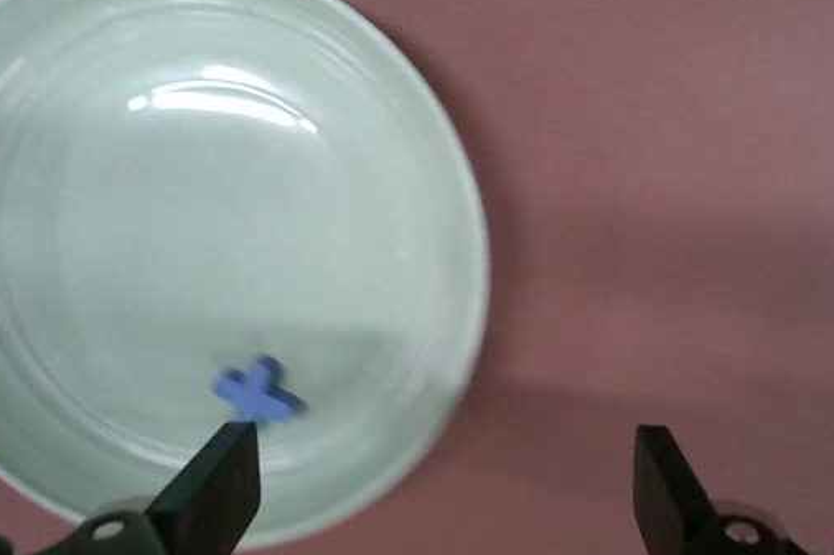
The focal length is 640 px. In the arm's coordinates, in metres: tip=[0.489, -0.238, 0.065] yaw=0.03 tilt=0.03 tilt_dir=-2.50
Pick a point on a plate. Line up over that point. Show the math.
Plate: pixel (211, 178)
Spot straight below the gripper: (458, 397)
Offset right in the image ≈ -0.086 m
Offset up in the image ≈ 0.072 m
Image right, in the arm's axes = (cos(yaw), sin(yaw)) = (cos(0.03), sin(0.03)) = (1.000, 0.030)
Image up, in the arm's axes = (-sin(yaw), cos(yaw)) = (-0.030, 1.000)
Move = offset right × image right + offset up × image up = -0.086 × (1.000, 0.030) + 0.072 × (-0.030, 1.000) = (-0.088, 0.069) m
Target = tip + move = (0.489, -0.238) + (-0.088, 0.069) = (0.401, -0.169) m
Length of the move = √((-0.088)² + 0.069²) = 0.112 m
Lined up already (within 0.02 m)? 0.112 ≥ 0.02, so no
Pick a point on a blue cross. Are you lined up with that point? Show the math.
Blue cross: pixel (253, 392)
Spot straight below the gripper: (458, 397)
Offset right in the image ≈ -0.074 m
Offset up in the image ≈ -0.004 m
Image right, in the arm's axes = (cos(yaw), sin(yaw)) = (cos(0.03), sin(0.03)) = (1.000, 0.030)
Image up, in the arm's axes = (-sin(yaw), cos(yaw)) = (-0.030, 1.000)
Move = offset right × image right + offset up × image up = -0.074 × (1.000, 0.030) + (-0.004) × (-0.030, 1.000) = (-0.074, -0.006) m
Target = tip + move = (0.489, -0.238) + (-0.074, -0.006) = (0.415, -0.244) m
Length of the move = √((-0.074)² + (-0.006)²) = 0.074 m
Lined up (within 0.02 m)? 0.074 ≥ 0.02, so no
